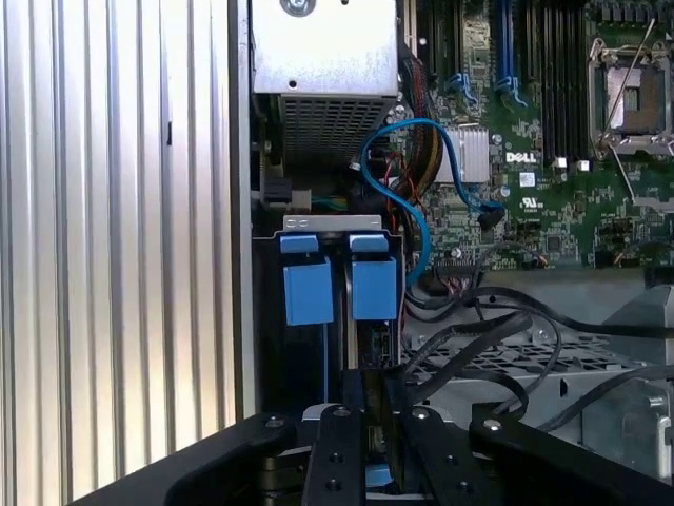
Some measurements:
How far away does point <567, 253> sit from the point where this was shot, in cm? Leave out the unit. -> 34.7
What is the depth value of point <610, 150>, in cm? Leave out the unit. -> 34.6
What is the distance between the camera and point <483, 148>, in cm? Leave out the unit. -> 32.7
